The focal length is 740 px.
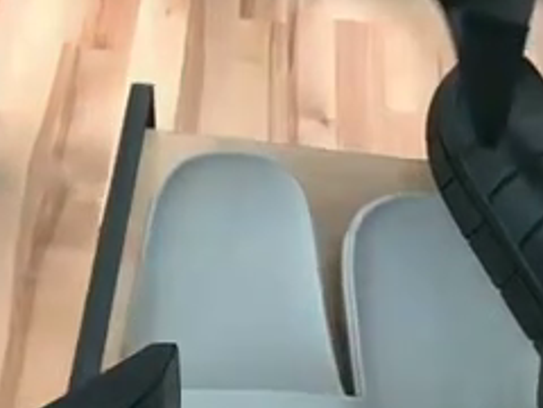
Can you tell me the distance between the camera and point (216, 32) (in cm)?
66.3

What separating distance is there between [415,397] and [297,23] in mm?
449

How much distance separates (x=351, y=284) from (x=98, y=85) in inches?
14.01

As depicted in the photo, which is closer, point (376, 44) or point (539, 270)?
point (539, 270)

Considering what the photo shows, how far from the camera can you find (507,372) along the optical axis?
1.050 ft

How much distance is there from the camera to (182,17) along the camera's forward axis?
0.669m

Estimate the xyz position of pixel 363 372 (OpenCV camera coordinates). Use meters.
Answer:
(0.040, 0.073, 0.311)

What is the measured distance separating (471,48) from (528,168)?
0.085 meters

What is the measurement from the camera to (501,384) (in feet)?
1.039

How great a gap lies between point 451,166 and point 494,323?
3.34 inches

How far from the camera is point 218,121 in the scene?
0.607m

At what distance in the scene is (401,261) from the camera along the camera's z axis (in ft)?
1.142

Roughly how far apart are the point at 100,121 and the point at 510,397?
1.305 ft

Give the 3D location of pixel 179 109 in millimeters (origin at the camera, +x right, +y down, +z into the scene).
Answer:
(-74, -76, 610)

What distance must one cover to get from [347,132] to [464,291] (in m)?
0.293

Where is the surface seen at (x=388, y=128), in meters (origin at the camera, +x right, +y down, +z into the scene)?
(0.100, -0.064, 0.626)

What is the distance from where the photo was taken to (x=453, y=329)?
0.330m

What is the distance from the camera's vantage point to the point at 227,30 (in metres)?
0.667

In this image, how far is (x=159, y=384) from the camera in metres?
0.092
